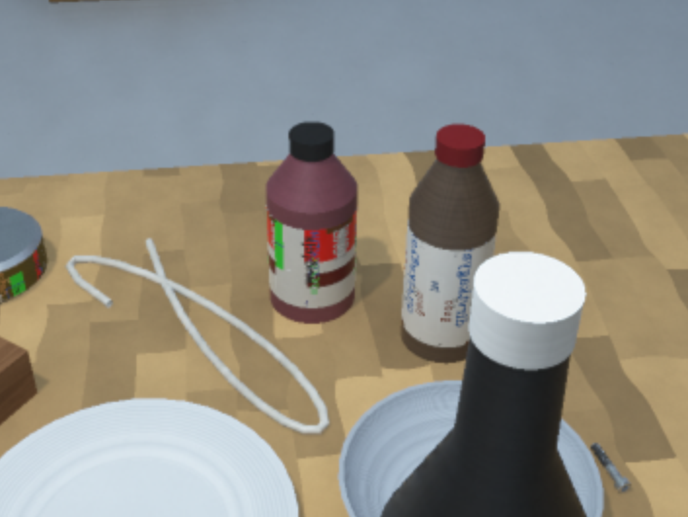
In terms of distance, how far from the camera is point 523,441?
289 mm

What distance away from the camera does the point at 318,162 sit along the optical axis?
0.646 meters

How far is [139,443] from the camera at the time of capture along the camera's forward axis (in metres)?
0.607

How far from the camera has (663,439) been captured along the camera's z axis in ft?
2.063

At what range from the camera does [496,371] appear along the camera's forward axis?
0.906ft

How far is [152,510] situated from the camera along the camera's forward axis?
1.883 feet

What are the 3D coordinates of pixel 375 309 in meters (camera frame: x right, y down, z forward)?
(0.022, 0.037, 0.721)

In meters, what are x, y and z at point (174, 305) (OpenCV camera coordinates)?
(-0.123, 0.034, 0.713)

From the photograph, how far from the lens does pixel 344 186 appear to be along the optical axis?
0.657 metres

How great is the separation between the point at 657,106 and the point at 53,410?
1917mm

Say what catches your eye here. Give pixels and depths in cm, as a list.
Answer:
- bottle (312,229): 65.6 cm

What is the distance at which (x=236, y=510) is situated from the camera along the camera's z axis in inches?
22.49
